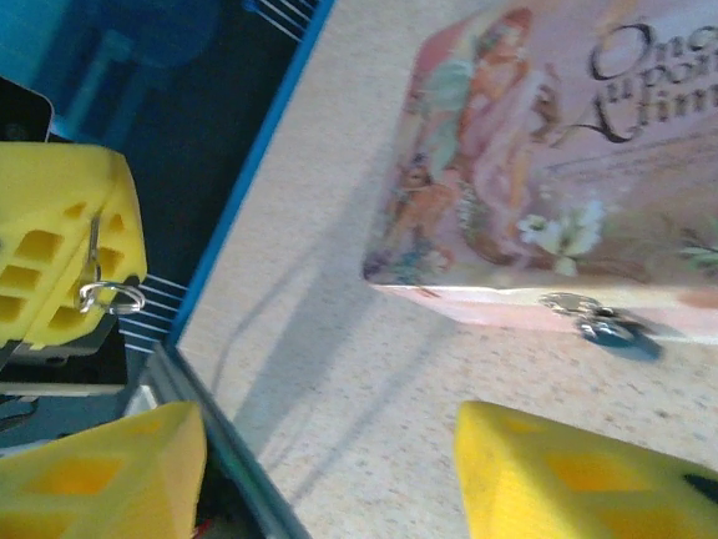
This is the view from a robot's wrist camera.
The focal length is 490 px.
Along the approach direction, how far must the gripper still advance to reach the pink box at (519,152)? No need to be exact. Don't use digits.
One hundred sixty-one millimetres.
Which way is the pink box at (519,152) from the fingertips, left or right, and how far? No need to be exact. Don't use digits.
Right: ninety-three millimetres.
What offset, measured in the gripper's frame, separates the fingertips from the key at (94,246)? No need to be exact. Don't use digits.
Left: sixty-eight millimetres, up: nine millimetres and forward: fifty-nine millimetres.
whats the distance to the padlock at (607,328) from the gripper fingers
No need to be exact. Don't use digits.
One hundred sixty-five millimetres.
